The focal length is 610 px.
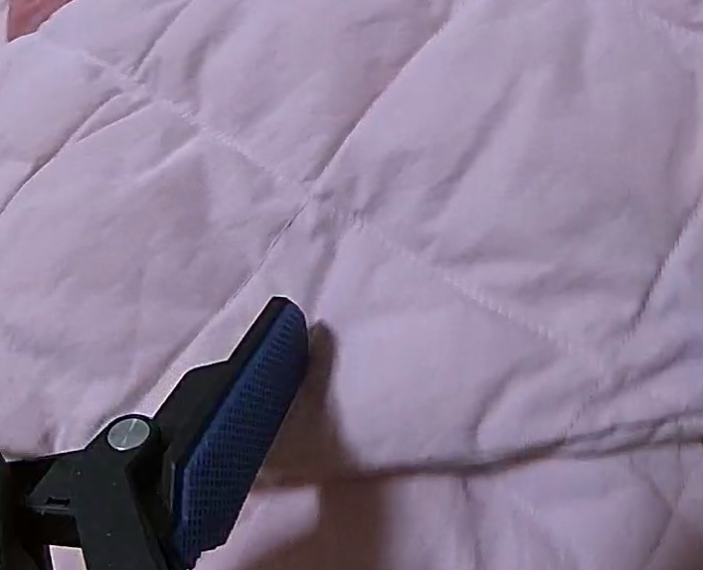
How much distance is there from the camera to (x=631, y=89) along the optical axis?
0.105 meters

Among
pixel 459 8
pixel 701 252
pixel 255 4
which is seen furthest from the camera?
pixel 255 4

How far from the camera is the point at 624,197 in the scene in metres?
0.104

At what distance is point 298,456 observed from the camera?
0.122 meters

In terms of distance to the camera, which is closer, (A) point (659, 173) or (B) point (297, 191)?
(A) point (659, 173)

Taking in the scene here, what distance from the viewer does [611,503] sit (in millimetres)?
101

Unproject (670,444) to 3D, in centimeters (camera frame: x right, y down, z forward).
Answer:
(5.6, 3.2, 9.9)

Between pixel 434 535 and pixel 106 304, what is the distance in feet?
0.275

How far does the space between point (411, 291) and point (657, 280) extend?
0.153 feet

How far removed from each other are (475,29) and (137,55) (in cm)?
9.8

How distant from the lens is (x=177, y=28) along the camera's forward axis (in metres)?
0.158

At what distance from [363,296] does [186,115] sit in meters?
0.066

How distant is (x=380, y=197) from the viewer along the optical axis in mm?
122

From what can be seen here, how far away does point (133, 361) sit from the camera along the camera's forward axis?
12.9cm

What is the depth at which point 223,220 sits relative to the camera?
0.437 ft

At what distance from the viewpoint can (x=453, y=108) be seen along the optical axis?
0.382 ft

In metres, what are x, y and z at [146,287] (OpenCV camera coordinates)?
(-0.046, 0.002, 0.132)

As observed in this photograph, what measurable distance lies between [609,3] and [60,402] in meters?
0.153

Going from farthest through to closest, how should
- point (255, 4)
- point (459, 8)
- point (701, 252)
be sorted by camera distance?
1. point (255, 4)
2. point (459, 8)
3. point (701, 252)

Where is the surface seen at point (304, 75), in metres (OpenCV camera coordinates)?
(-0.012, -0.047, 0.135)

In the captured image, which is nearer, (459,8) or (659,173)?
(659,173)

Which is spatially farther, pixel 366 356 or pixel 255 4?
pixel 255 4

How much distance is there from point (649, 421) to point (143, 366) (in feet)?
0.333
